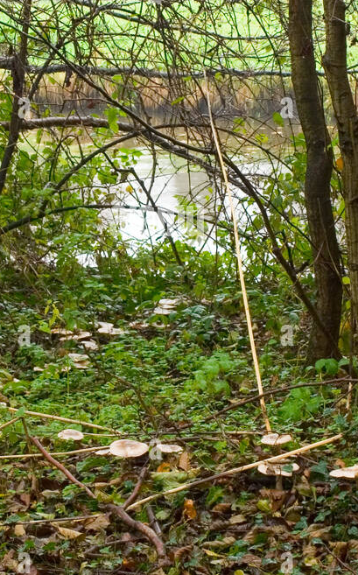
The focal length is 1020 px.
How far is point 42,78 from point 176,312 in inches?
79.9

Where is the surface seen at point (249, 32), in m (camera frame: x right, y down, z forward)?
(0.45, -1.60, 6.37)

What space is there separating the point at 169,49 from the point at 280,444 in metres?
2.79

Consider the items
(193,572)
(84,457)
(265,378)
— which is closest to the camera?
(193,572)

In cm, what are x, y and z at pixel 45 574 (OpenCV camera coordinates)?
(-46, 100, 355)

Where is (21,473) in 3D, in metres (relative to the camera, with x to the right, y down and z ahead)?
(-0.67, 0.79, 4.32)

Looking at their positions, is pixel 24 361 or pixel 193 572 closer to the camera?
pixel 193 572

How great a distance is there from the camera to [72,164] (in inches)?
294

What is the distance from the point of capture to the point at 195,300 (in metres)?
6.87

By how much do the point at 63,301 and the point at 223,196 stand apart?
2.08m

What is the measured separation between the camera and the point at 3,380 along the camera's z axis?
17.4 ft

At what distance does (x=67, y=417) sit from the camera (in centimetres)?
482

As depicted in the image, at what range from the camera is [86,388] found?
17.5 feet

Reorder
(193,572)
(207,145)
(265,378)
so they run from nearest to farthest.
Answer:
(193,572) → (265,378) → (207,145)

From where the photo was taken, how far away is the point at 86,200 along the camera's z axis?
7.50 m

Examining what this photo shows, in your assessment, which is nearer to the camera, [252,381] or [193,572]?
[193,572]

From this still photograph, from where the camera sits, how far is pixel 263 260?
275 inches

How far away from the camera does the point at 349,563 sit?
11.5ft

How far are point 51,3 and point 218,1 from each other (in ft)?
3.45

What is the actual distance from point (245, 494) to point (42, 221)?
12.2ft

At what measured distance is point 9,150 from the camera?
21.4 ft

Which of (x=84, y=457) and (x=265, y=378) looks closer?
(x=84, y=457)

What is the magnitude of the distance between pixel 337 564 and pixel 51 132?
15.8ft
